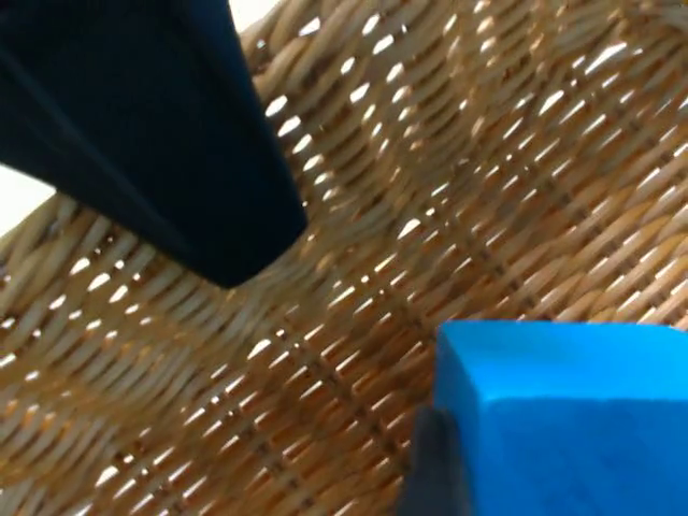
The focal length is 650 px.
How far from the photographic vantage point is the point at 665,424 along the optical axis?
0.304 ft

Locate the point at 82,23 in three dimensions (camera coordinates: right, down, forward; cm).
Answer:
(-3.3, -3.2, 8.3)

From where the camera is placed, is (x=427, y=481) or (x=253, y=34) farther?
(x=253, y=34)

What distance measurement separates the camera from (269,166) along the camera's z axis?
0.368 ft

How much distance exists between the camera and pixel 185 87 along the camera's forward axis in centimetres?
9.7

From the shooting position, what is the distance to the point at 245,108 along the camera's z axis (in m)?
0.104

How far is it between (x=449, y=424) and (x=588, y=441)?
0.073ft

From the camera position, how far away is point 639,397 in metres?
0.093

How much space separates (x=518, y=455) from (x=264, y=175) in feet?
0.199

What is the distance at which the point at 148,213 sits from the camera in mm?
104

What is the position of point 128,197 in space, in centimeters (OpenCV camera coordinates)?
(-3.2, -1.2, 10.0)

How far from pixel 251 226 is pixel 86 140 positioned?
34 mm

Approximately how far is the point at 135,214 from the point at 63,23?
1.22 inches

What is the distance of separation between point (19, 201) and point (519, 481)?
9.49 inches

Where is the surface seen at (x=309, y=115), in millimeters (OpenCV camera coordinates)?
(-6, -31, 126)

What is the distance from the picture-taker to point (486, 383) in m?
0.100

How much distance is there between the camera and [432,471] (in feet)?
0.299

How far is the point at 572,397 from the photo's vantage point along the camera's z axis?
94 mm

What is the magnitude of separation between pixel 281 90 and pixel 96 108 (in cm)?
3.7

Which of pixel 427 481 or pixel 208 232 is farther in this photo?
pixel 208 232
